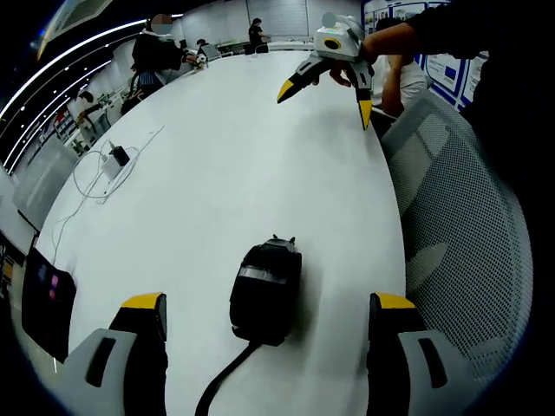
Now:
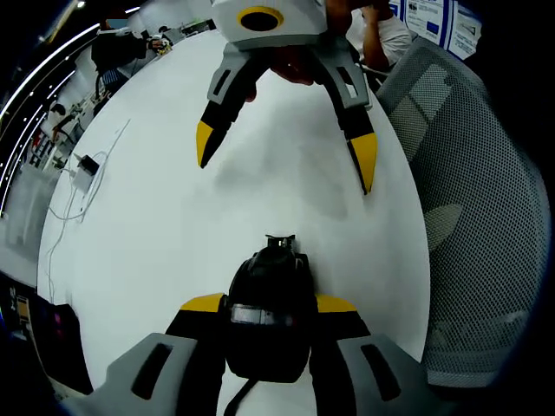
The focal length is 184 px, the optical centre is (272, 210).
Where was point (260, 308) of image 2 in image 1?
[264, 269]
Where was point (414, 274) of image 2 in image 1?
[390, 289]
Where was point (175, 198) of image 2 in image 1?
[201, 201]
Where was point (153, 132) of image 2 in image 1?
[187, 143]
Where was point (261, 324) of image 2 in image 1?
[262, 280]
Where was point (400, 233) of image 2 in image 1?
[380, 255]
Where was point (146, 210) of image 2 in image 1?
[172, 206]
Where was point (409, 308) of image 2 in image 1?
hidden
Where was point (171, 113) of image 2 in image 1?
[204, 130]
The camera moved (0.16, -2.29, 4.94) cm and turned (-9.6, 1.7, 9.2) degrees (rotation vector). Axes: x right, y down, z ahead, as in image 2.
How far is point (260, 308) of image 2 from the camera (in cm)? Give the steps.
Match in image 1: (264, 269)
Lens distortion: too large to triangulate
Estimated depth ≈ 7.6 cm
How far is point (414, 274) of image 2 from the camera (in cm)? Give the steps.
Match in image 1: (390, 289)
Lens distortion: too large to triangulate
Estimated depth ≈ 13.4 cm
